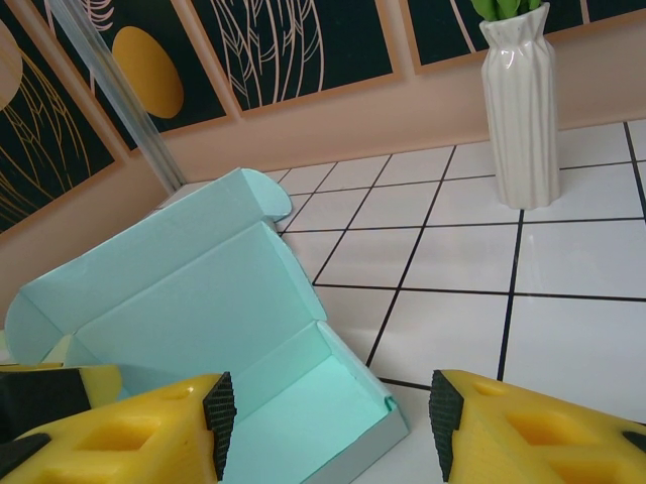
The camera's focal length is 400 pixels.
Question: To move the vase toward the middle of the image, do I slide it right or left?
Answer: left

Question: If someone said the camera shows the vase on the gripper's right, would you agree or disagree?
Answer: agree

